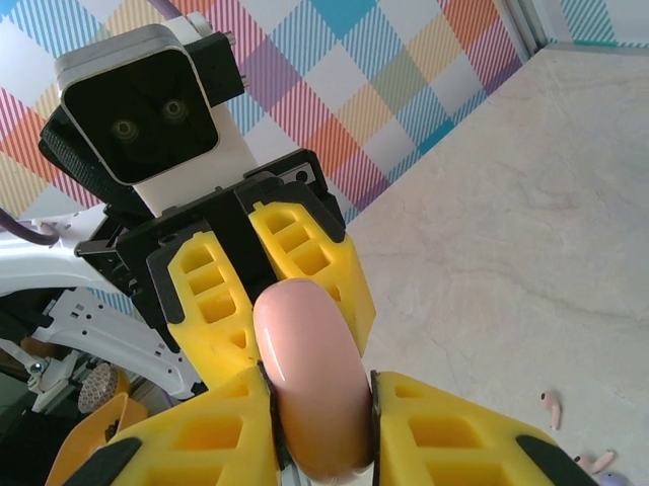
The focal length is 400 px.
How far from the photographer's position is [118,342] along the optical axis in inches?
18.69

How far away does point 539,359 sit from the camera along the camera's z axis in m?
0.40

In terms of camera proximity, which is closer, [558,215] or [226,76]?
[226,76]

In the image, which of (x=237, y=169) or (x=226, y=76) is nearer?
(x=226, y=76)

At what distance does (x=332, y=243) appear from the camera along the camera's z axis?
131 mm

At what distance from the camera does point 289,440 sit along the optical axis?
0.08 metres

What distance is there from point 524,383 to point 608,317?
4.05 inches

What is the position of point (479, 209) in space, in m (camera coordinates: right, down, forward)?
(0.234, -0.052, 0.583)

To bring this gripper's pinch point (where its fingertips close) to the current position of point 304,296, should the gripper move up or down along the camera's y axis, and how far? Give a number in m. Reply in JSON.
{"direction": "up", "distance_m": 0.024}

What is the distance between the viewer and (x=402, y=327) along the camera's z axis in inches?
21.43

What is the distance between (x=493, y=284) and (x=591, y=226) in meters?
0.13

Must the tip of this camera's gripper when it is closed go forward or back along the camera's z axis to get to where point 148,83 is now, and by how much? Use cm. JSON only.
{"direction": "forward", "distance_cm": 3.4}

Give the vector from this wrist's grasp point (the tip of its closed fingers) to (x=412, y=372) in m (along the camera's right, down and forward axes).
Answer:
(0.113, 0.123, 0.399)

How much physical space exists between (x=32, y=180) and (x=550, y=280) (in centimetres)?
78.6

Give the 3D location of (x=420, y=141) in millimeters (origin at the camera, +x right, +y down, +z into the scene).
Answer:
(206, -212, 814)

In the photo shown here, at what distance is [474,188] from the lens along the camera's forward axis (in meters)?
0.62

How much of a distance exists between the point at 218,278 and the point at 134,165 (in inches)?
2.08

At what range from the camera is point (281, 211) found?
145mm

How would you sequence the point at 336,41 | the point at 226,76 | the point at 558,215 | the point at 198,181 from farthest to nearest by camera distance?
the point at 336,41 → the point at 558,215 → the point at 198,181 → the point at 226,76

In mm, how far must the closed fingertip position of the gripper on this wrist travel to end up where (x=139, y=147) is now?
106

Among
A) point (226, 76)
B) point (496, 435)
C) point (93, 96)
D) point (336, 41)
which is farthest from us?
point (336, 41)

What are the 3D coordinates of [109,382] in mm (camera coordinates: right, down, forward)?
(-487, 319, 914)

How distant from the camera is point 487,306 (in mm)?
479

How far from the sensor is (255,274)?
177mm

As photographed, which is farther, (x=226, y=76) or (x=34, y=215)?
(x=34, y=215)

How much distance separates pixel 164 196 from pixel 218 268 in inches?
2.23

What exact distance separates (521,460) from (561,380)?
39.6 centimetres
